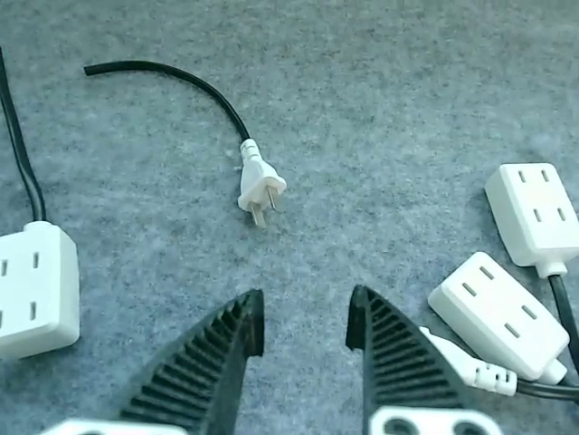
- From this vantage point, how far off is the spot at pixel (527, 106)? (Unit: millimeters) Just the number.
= 255
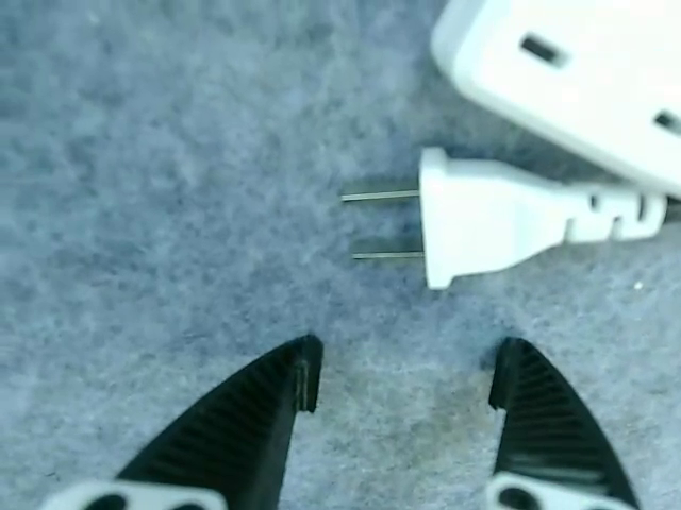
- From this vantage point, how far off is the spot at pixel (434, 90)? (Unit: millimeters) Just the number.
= 90
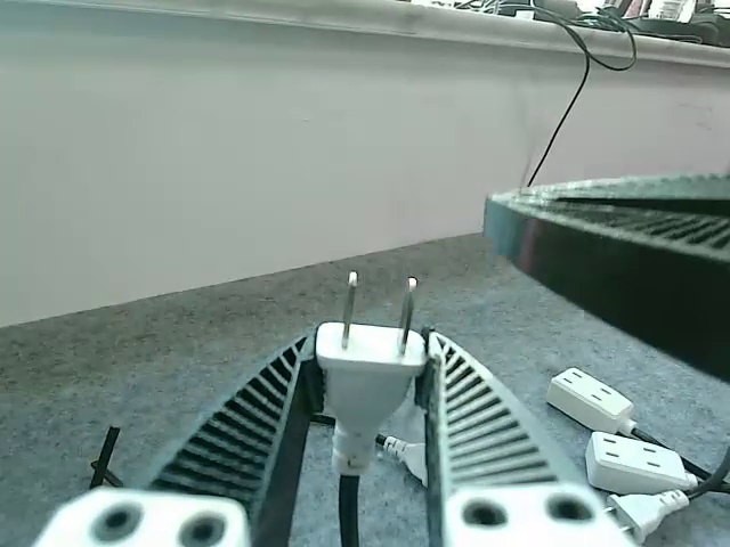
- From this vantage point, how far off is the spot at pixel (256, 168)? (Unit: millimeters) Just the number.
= 494
